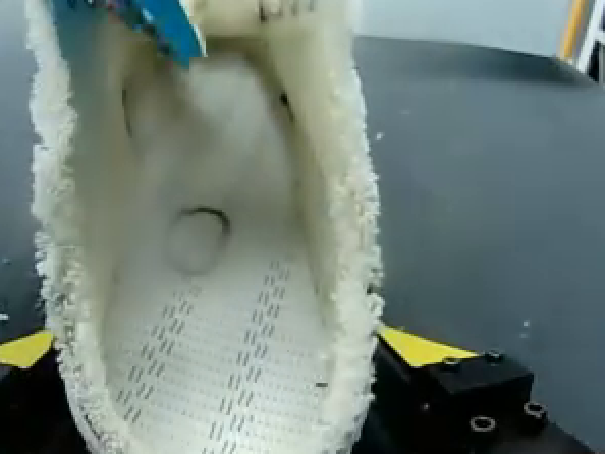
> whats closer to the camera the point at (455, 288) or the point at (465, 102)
the point at (455, 288)
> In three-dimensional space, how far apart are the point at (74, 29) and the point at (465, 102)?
26.5 centimeters
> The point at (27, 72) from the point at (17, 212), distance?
15.4 centimeters
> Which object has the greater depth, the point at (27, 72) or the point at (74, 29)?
the point at (27, 72)
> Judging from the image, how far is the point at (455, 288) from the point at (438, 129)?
12.5 centimeters
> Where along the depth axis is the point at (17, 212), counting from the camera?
14.6 centimeters
